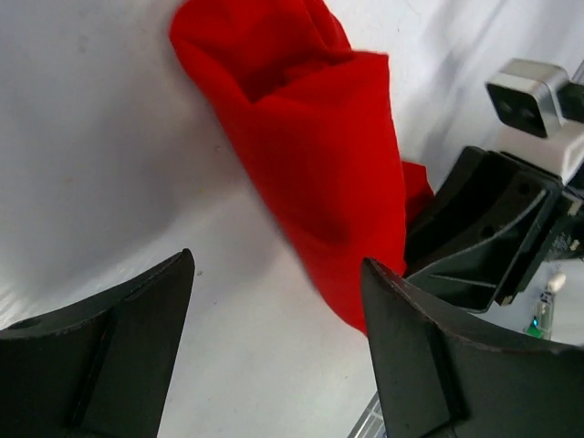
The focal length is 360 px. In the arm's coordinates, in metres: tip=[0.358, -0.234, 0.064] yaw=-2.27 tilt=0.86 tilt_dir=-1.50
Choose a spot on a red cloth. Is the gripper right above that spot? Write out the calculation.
Red cloth: pixel (298, 99)
Spot straight below the gripper: (218, 231)
Error right in the picture ≈ 0.017 m
Error up in the picture ≈ 0.065 m
Picture right, in the arm's axes = (cos(yaw), sin(yaw)) = (cos(-2.27), sin(-2.27)) = (-0.644, -0.765)
Picture up, in the arm's axes = (-sin(yaw), cos(yaw)) = (0.765, -0.644)
Move = error right × picture right + error up × picture up = 0.017 × (-0.644, -0.765) + 0.065 × (0.765, -0.644) = (0.039, -0.055) m
Goal = tip + move = (0.358, -0.234) + (0.039, -0.055) = (0.397, -0.289) m
Length of the move = √(0.039² + (-0.055)²) = 0.067 m
Lined up (within 0.02 m)? 0.067 ≥ 0.02, so no
